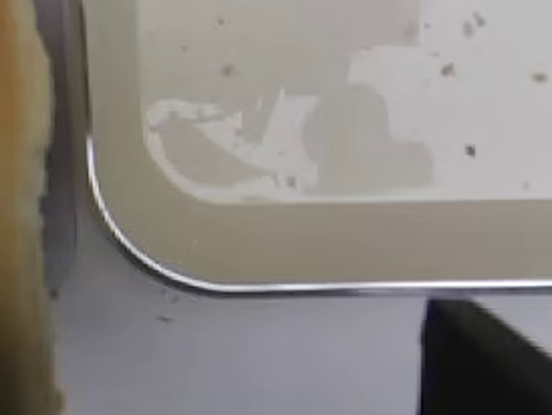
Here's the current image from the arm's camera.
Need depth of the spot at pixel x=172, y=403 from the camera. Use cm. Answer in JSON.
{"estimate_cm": 23.9}
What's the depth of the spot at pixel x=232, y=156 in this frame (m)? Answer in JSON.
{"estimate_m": 0.215}
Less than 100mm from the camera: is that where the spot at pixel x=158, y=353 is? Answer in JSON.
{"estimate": false}
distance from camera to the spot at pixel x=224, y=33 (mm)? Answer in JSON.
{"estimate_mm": 205}
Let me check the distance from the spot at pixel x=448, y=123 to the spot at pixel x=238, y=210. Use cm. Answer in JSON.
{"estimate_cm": 4.8}
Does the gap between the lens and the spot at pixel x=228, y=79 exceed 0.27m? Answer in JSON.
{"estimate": false}
